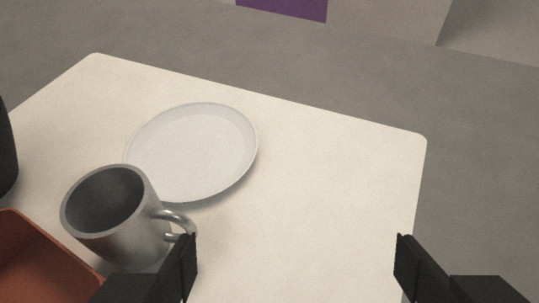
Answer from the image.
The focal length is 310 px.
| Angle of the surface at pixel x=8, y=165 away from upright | 25° |
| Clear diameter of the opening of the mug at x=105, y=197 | 6.3 centimetres |
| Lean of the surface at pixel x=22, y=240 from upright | 0° |
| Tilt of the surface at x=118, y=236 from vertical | 1° |
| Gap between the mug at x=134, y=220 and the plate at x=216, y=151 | 1.0 centimetres |
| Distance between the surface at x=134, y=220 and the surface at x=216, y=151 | 16.3 centimetres |
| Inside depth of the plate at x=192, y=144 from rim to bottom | 0.9 centimetres |
